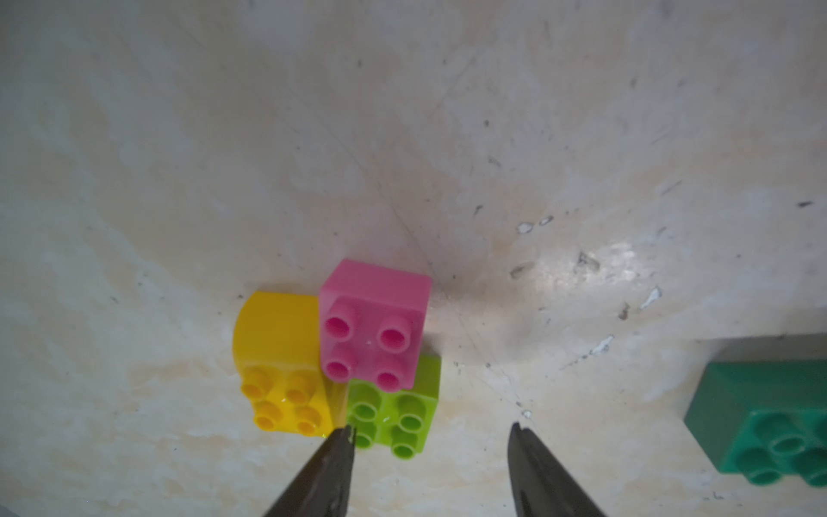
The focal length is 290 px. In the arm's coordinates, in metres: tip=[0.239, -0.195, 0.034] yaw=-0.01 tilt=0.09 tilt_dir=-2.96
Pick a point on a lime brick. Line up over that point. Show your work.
Lime brick: pixel (390, 410)
Where the gripper would land: (425, 426)
Error right in the picture ≈ -0.013 m
Error up in the picture ≈ 0.003 m
Picture right, in the arm's axes = (cos(yaw), sin(yaw)) = (cos(-0.01), sin(-0.01)) = (1.000, -0.010)
Picture up, in the arm's axes = (-sin(yaw), cos(yaw)) = (0.010, 1.000)
Move = error right · picture right + error up · picture up = -0.013 · (1.000, -0.010) + 0.003 · (0.010, 1.000) = (-0.013, 0.003) m
Target = tip + move = (0.239, -0.195) + (-0.013, 0.003) = (0.226, -0.192) m
Length of the move = √((-0.013)² + 0.003²) = 0.013 m
Lined up before moving (within 0.02 m)? 0.013 < 0.02, so yes
